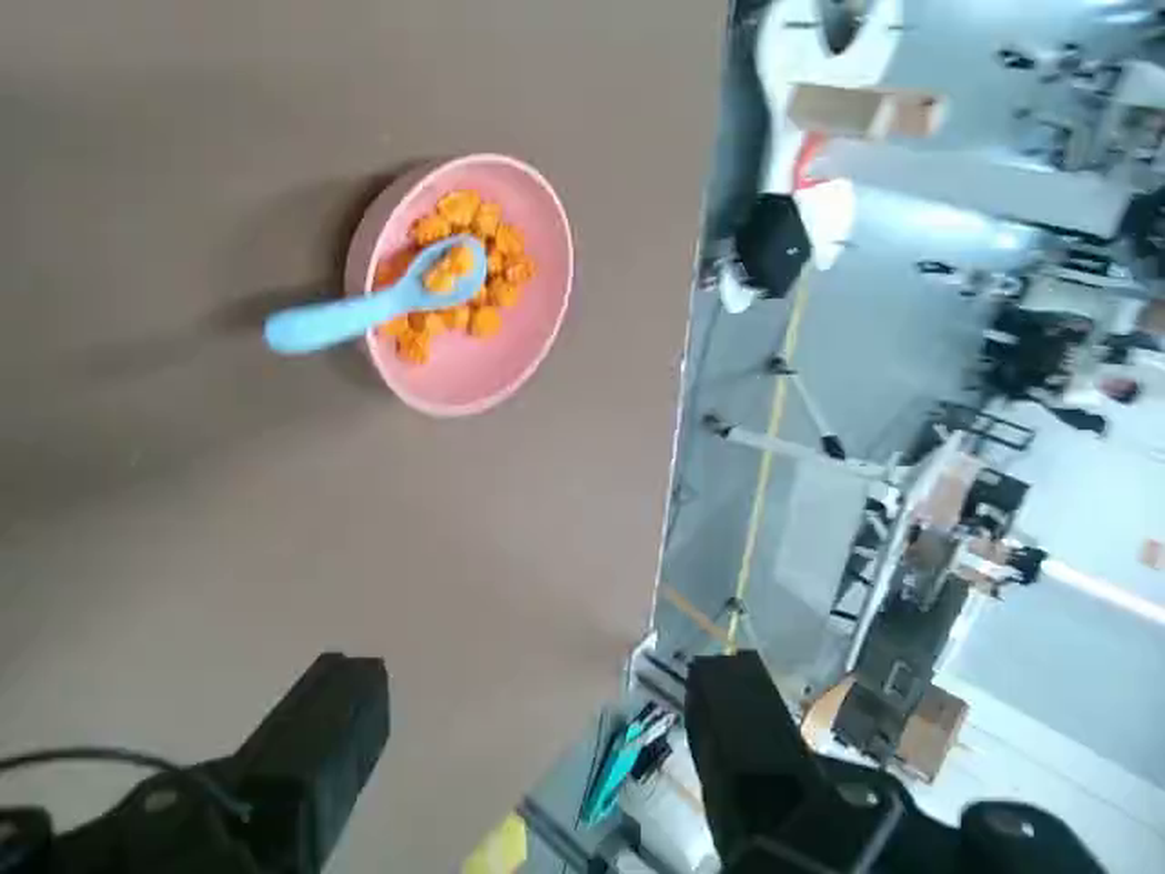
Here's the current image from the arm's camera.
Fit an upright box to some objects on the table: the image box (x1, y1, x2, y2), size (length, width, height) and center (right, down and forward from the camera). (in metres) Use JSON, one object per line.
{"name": "pink bowl", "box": [344, 155, 573, 417], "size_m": [0.133, 0.127, 0.057], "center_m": [-0.071, -0.088, 0.380]}

